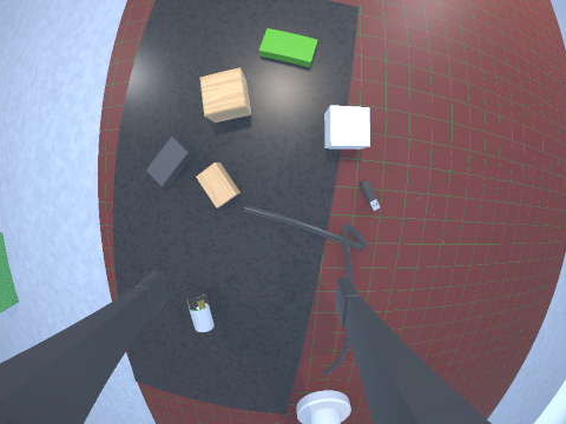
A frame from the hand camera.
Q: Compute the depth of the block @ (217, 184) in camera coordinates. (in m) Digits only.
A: 0.258
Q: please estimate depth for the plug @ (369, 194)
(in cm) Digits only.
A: 26.9
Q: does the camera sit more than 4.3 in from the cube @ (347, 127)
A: Yes
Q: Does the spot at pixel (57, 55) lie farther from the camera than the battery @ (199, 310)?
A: Yes
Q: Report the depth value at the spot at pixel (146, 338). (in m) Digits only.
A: 0.321
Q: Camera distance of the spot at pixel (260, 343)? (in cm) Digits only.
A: 31.6
